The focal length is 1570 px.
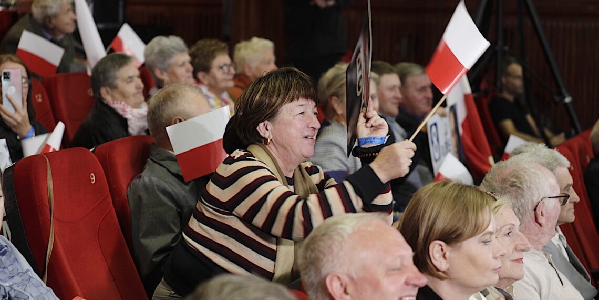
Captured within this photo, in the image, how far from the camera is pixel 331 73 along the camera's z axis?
6898 millimetres

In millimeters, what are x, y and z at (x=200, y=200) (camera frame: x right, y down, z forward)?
(-248, 126, 3937)

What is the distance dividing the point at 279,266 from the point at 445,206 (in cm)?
43

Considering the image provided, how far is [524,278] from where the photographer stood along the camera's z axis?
15.7ft

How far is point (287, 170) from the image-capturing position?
13.4 ft

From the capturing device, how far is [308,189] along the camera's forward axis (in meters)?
4.11

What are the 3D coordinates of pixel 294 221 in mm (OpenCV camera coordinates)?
(-11, 161, 3557)

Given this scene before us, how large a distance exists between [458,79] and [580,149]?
9.85ft

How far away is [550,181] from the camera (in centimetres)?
511

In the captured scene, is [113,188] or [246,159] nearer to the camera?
[246,159]

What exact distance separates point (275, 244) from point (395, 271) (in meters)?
0.94

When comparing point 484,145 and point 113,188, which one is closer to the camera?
point 113,188

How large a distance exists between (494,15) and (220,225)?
10.3 m

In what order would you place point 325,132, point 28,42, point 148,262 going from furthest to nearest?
point 28,42 > point 325,132 > point 148,262

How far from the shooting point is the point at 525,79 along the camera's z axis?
34.5 feet

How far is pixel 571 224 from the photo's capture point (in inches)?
266

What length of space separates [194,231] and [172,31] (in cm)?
835

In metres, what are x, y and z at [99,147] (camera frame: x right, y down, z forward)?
(-0.65, -0.01, 5.14)

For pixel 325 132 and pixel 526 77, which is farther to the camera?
pixel 526 77

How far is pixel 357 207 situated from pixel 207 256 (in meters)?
0.45

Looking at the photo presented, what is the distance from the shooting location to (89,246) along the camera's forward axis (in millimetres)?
4520

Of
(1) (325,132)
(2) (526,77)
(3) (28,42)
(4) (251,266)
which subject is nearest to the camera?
(4) (251,266)

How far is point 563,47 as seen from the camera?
13961mm
